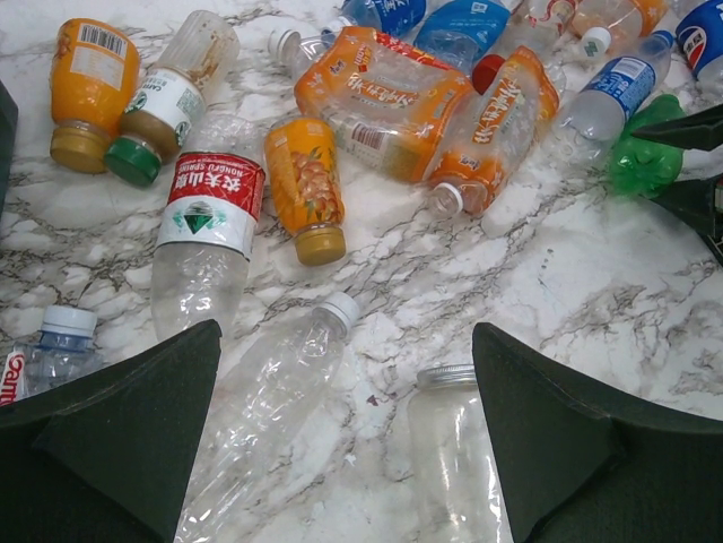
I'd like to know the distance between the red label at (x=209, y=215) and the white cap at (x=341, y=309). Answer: 0.120 metres.
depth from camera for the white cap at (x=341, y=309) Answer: 0.339 metres.
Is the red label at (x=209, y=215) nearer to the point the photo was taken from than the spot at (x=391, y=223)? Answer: Yes.
